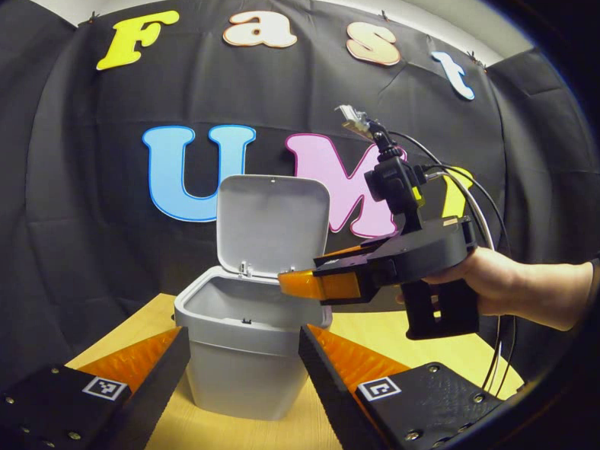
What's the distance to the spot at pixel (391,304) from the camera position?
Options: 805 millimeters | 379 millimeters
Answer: 805 millimeters
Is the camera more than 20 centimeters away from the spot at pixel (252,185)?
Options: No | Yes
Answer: Yes
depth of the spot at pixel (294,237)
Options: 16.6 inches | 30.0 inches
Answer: 16.6 inches
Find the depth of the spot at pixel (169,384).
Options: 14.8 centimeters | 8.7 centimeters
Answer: 8.7 centimeters
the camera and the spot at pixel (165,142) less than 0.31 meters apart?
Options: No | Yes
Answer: No
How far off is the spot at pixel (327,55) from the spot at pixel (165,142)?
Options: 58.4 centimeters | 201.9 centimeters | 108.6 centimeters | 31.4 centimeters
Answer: 58.4 centimeters
